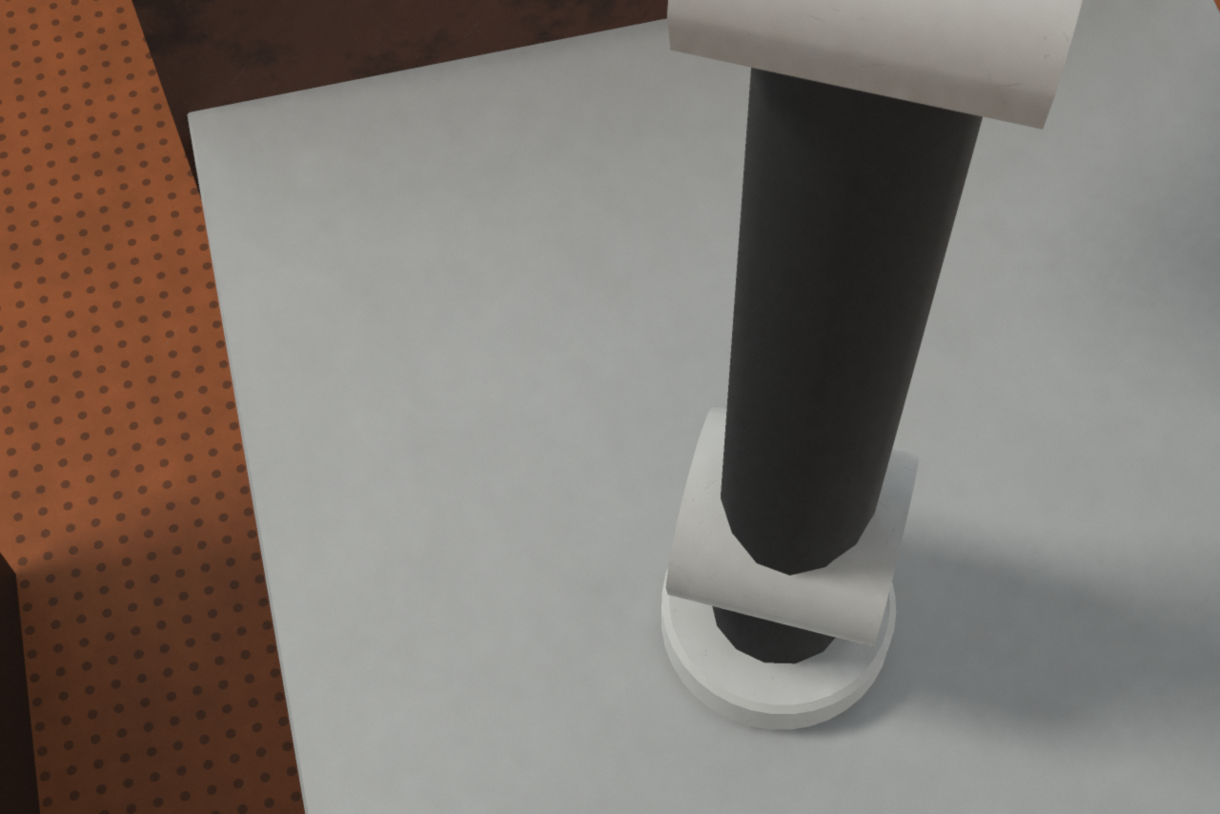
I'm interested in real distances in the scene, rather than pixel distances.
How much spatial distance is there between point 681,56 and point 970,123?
0.724 m

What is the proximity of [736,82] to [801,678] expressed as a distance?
0.446 metres

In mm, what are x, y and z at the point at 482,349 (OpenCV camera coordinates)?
(-81, -37, 1204)

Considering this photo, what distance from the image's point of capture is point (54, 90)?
2143mm

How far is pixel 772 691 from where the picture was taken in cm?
105.8

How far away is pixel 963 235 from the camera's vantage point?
124.1 centimetres

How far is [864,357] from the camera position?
0.730 meters

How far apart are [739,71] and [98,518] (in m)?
0.902

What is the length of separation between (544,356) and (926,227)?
57.0 cm

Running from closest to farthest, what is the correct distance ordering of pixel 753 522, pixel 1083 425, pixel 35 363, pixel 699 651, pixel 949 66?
pixel 949 66
pixel 753 522
pixel 699 651
pixel 1083 425
pixel 35 363

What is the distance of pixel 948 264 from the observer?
4.038ft

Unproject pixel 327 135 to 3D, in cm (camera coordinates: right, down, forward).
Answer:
(-19.1, -18.4, 128.4)

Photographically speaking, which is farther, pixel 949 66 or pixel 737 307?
pixel 737 307

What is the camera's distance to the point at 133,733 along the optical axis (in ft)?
5.852

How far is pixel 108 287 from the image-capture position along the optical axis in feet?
6.620

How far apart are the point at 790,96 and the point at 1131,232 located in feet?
2.334

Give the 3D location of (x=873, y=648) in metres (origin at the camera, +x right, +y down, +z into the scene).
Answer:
(0.148, 0.136, 1.069)

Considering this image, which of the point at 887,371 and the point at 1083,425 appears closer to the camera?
the point at 887,371

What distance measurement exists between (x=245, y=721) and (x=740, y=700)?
852 mm

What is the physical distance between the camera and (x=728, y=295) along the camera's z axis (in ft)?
4.007

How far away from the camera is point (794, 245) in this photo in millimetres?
662

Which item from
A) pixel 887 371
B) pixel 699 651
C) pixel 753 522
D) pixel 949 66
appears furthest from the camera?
pixel 699 651

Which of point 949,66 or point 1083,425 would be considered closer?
point 949,66
